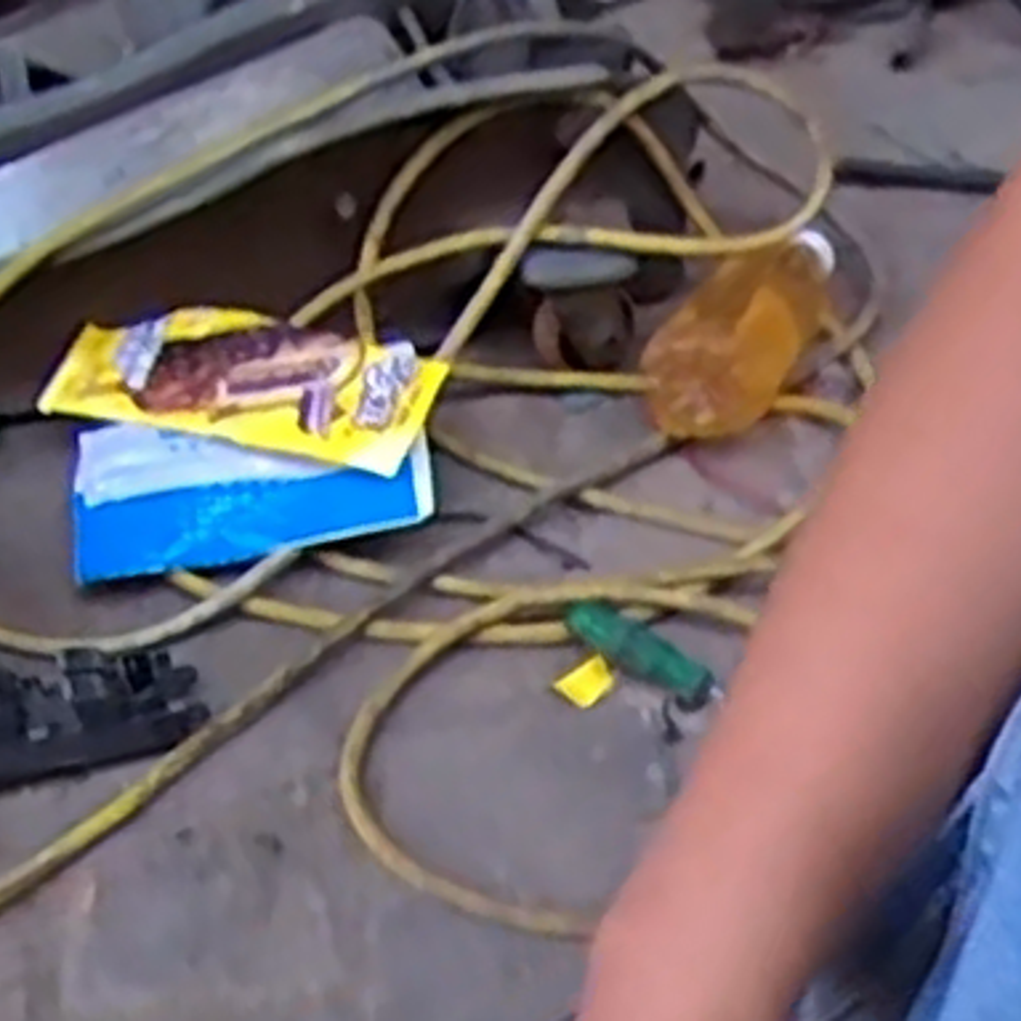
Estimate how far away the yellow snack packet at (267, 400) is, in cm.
78.7
